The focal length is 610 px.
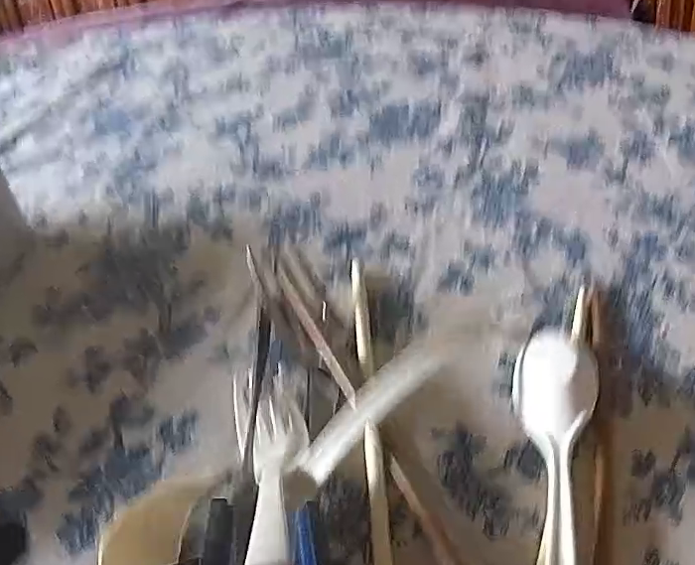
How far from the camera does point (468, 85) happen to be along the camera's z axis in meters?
0.429

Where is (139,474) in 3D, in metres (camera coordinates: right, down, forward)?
(-0.075, 0.069, 0.205)

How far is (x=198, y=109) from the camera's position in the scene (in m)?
0.450

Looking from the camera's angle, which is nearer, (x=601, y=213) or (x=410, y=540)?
(x=410, y=540)

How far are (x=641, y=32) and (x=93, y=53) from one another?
1.970 feet

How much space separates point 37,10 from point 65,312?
1565 mm

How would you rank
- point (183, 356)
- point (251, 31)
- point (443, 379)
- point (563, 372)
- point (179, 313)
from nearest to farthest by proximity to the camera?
1. point (563, 372)
2. point (443, 379)
3. point (183, 356)
4. point (179, 313)
5. point (251, 31)

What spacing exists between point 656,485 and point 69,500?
21.0 cm

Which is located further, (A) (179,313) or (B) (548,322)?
(A) (179,313)

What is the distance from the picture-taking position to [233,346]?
250 mm

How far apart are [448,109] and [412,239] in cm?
15.1

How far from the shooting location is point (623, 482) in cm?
18.5

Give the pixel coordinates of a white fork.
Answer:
[269, 496]

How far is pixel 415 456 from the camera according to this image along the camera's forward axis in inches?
7.93

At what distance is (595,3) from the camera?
94.4 cm

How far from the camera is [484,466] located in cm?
19.6

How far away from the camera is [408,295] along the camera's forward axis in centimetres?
26.3

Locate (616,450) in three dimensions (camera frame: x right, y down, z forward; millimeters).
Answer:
(96, 55, 194)
